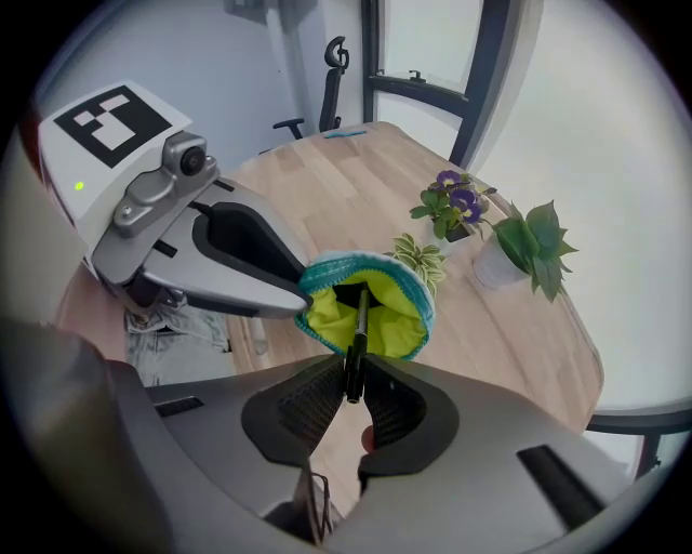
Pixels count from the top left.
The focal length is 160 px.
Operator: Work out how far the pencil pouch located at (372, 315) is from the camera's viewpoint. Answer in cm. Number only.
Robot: 13.0
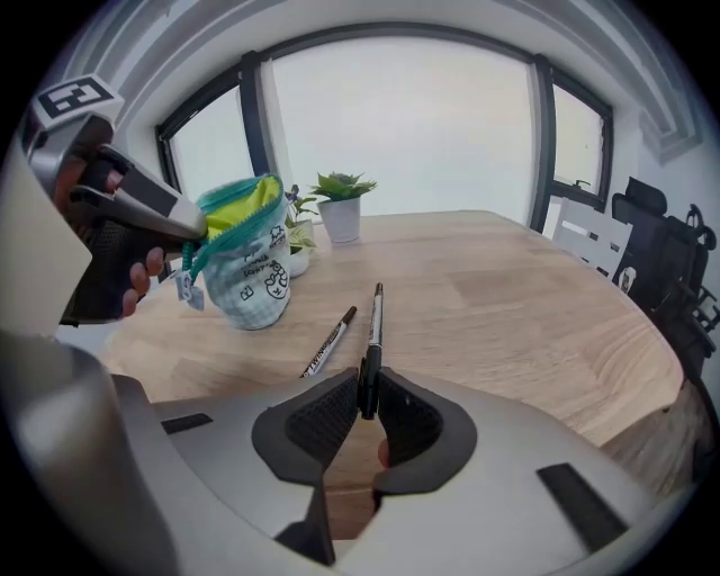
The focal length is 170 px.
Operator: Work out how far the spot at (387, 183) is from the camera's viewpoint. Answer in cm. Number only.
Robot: 86.3
